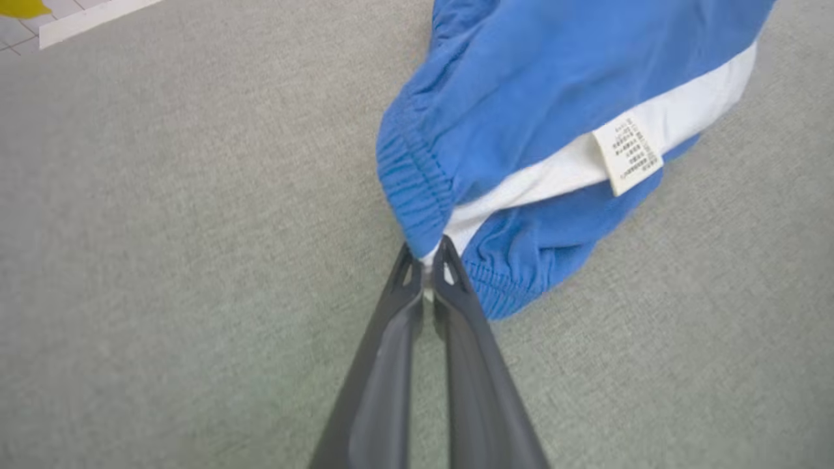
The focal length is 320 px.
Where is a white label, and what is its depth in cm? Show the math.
Location: (632, 160)
Edge pixels: (608, 123), (641, 181)
Size in pixels = sqrt((641 - 608)^2 + (181 - 123)^2) = 67 px
True size: about 2.6 cm
Depth = focal length * true size / size in pixels = 320 * 2.6 / 67 = 12.4 cm
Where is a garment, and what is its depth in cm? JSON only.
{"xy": [539, 67], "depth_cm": 10.5}
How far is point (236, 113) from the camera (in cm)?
17.6
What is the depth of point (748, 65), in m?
0.14
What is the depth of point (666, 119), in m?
0.13
